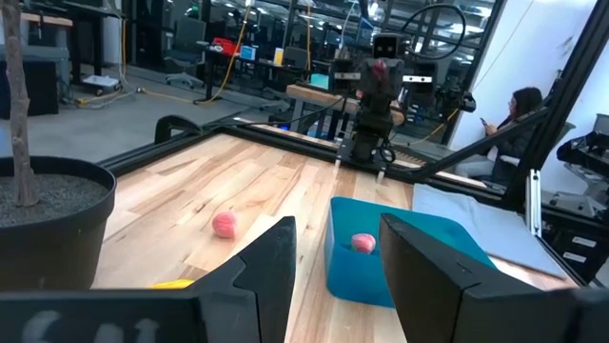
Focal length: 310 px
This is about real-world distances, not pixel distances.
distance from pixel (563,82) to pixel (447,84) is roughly 154 cm
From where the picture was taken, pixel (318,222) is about 48 cm away.
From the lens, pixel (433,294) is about 7 cm away.
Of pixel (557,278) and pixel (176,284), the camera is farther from pixel (557,278).
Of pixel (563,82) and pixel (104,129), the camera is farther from pixel (104,129).
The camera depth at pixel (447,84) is 205 cm.
